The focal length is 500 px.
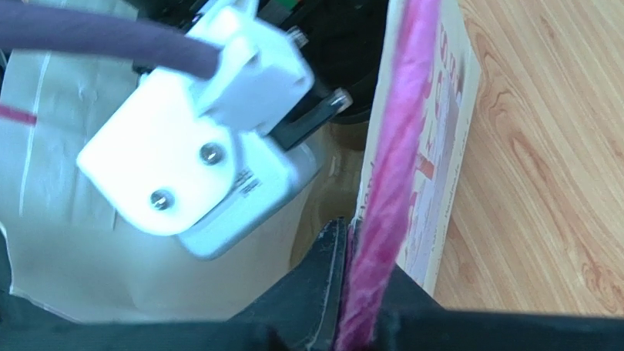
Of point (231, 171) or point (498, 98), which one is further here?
point (498, 98)

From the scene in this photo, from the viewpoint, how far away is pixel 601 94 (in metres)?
0.446

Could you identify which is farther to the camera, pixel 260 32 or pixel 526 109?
pixel 526 109

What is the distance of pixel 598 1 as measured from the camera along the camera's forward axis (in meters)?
0.466

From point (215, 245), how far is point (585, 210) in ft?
1.298

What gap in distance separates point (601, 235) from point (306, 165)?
39.2 cm

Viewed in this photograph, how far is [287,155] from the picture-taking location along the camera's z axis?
0.122 metres

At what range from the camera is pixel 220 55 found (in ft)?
0.314

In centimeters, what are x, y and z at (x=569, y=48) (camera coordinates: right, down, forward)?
(24.6, -12.1, 45.6)

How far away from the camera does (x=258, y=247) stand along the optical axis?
394 mm

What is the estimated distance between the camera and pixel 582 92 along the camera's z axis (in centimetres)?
44.6

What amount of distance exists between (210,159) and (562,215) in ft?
1.285

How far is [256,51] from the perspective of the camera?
0.313 ft

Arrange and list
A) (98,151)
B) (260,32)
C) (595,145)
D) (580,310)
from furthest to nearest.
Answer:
(595,145), (580,310), (98,151), (260,32)

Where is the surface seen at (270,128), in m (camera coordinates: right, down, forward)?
(-0.009, -0.011, 0.113)

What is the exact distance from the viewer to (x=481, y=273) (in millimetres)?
415

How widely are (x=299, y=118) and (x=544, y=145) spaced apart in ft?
1.254
